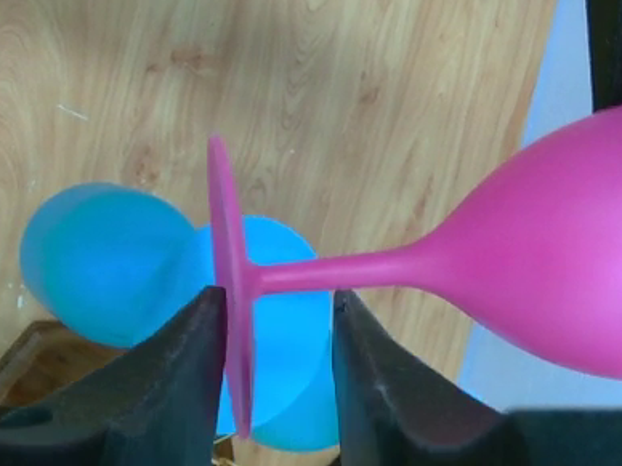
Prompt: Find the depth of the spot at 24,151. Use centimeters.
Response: ~40.5 cm

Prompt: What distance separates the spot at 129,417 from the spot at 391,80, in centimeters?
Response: ~55.0 cm

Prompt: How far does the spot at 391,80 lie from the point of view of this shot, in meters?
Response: ~0.589 m

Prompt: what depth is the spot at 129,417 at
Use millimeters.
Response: ~74 mm

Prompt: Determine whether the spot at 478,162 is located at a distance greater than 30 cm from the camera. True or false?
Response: true

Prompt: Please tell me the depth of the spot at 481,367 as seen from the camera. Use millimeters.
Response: ~715 mm

